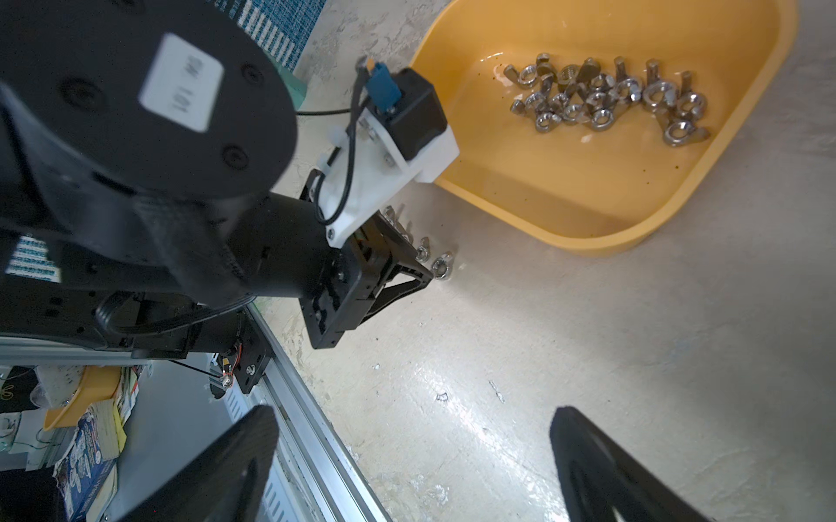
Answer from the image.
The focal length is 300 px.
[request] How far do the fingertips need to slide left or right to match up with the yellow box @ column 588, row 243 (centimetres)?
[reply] 9.5 cm to the right
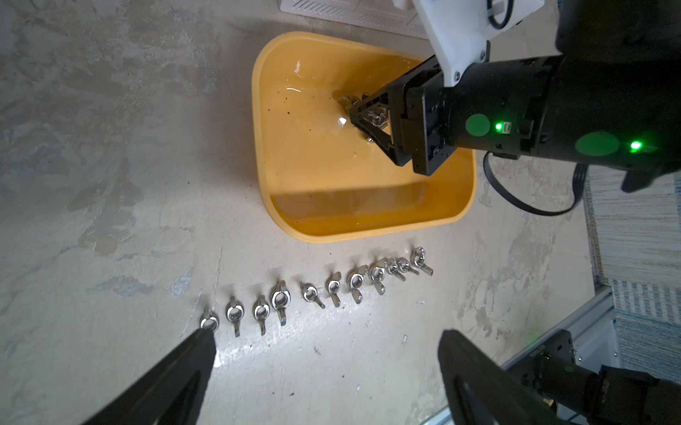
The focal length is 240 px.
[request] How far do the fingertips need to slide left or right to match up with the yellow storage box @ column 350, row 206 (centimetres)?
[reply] 2.4 cm to the right
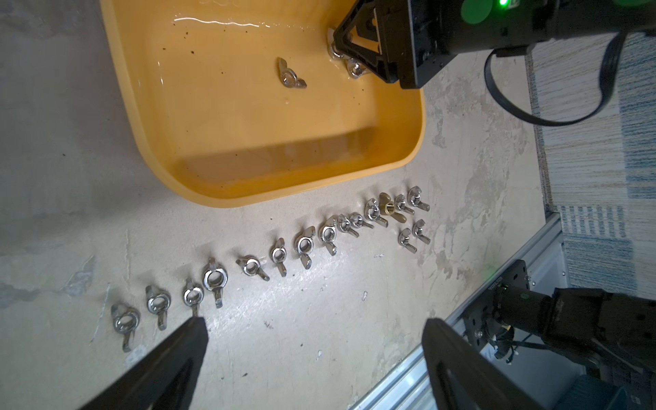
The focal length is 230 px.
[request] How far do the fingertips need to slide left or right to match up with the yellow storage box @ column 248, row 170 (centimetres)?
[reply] 6.4 cm to the left
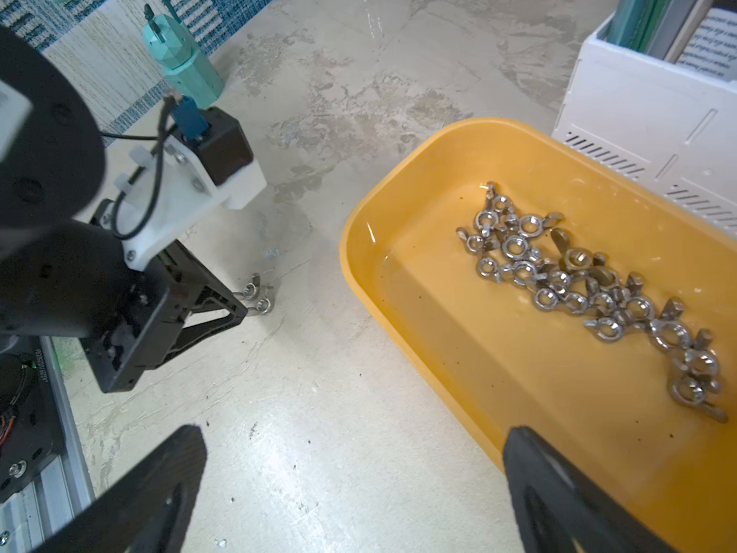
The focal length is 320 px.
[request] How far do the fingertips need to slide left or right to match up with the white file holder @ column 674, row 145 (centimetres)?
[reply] 21.2 cm to the right
